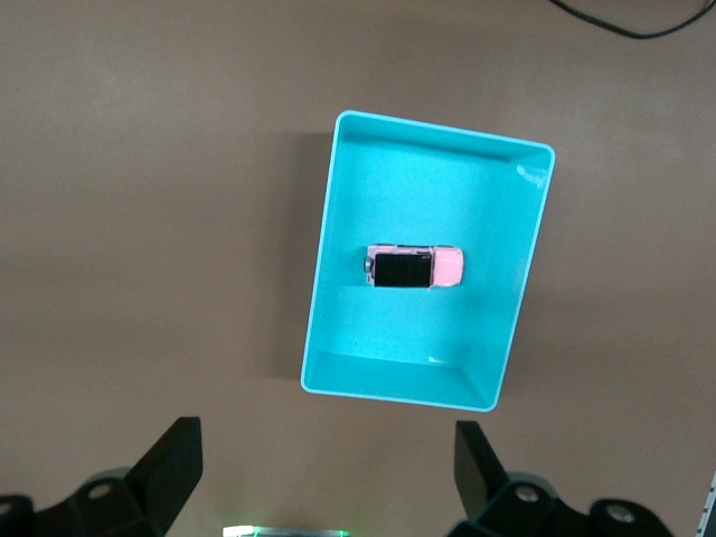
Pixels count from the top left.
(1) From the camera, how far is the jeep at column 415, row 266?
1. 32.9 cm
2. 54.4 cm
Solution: 2.
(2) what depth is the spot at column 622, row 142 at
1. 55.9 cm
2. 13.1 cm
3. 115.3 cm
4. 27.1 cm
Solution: 1.
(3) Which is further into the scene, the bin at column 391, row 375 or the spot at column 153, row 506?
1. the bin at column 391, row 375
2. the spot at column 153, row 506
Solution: 1.
